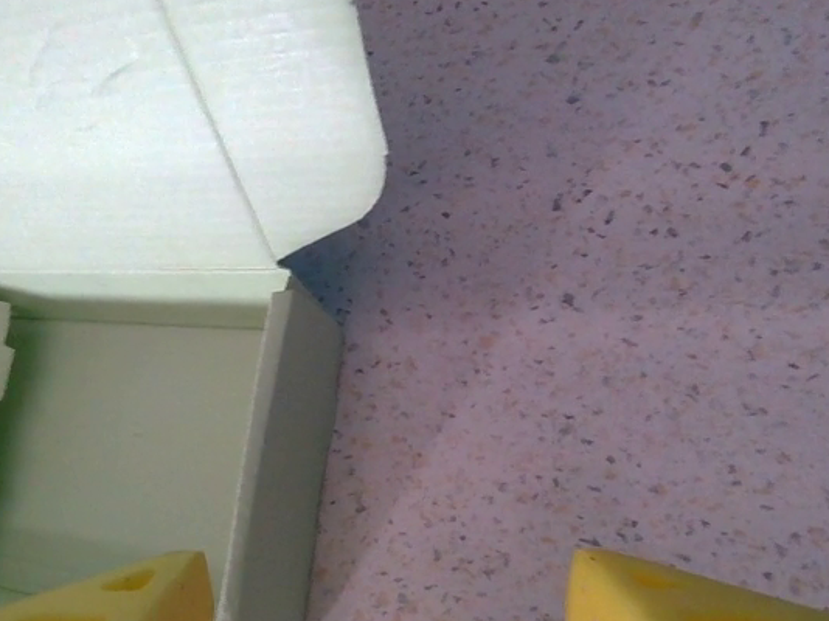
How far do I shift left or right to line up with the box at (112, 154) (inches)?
2.6 inches left.

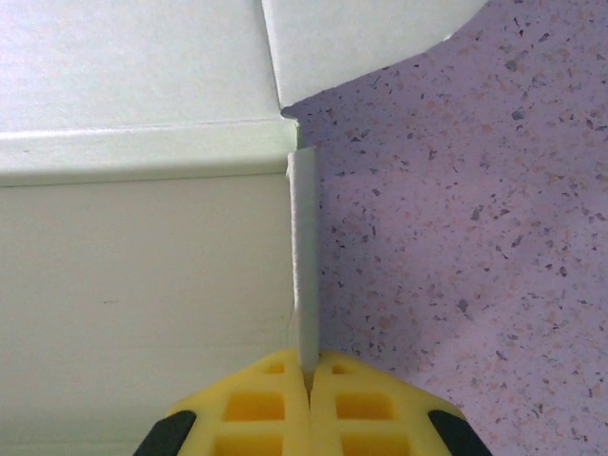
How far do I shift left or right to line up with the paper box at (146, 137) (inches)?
2.1 inches left.

